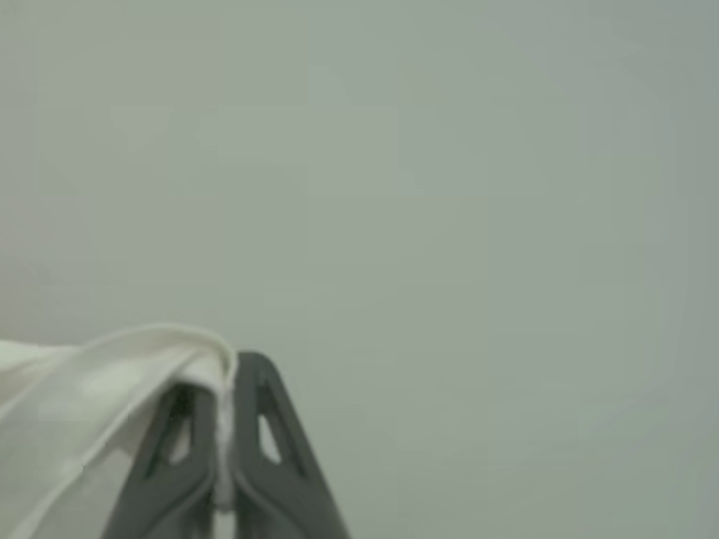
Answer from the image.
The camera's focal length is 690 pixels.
closest to lens, the spot at pixel [470, 300] or the spot at pixel [30, 185]: The spot at pixel [30, 185]
the spot at pixel [519, 96] distance to camera: 9 inches
the spot at pixel [94, 190] z-depth: 8 inches
the spot at pixel [130, 289] z-depth: 9 inches
